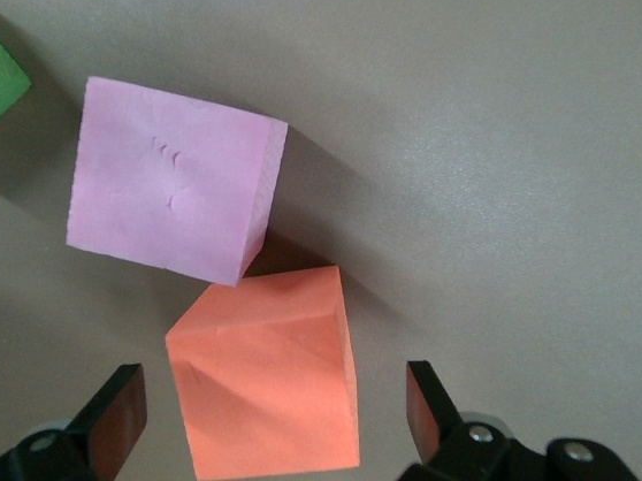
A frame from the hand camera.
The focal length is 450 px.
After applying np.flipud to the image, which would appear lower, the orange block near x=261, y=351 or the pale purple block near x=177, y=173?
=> the pale purple block
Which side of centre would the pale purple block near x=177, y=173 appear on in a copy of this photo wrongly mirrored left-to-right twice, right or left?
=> left
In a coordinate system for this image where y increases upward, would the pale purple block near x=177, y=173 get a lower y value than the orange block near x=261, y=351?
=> no
